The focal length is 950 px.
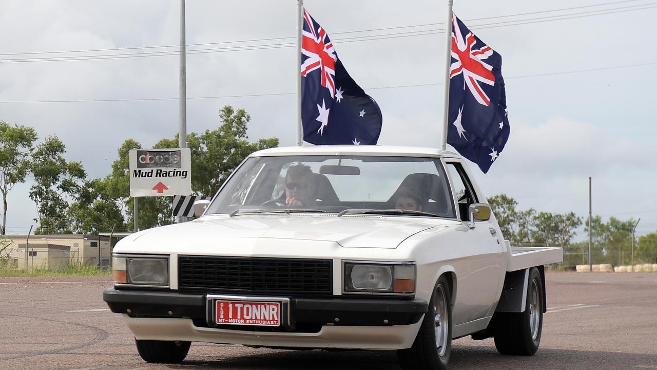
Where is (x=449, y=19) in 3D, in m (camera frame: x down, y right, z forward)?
(-4.55, 3.32, 26.16)

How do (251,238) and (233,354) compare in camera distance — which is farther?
(233,354)

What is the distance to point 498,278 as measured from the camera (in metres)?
8.11

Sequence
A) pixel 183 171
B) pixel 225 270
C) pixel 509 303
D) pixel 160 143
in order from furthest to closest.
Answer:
pixel 160 143 > pixel 183 171 > pixel 509 303 > pixel 225 270

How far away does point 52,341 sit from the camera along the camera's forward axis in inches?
348

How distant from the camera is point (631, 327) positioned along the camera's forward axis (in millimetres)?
13586

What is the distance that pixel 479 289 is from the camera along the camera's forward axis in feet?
24.7

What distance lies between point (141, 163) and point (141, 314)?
18.5 metres

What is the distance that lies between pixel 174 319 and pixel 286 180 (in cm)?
187

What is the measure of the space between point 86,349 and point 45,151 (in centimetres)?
6887

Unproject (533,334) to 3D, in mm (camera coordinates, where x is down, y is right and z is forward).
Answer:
(1448, 1980, 9219)

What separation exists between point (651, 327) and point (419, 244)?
28.3ft

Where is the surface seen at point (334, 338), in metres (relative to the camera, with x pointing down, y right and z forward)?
(0.98, 0.04, 6.08)

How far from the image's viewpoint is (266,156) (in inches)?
323

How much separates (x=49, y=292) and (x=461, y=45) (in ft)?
41.8

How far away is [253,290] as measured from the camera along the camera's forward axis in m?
6.04

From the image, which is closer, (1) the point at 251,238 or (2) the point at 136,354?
(1) the point at 251,238

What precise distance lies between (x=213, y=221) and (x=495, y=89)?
19.0 meters

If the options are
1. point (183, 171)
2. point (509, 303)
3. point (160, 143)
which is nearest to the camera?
point (509, 303)

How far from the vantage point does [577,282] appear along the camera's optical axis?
105 ft

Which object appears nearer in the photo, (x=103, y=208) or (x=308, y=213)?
(x=308, y=213)

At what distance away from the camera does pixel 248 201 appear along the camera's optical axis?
772 centimetres

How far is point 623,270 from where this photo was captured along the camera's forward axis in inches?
2064
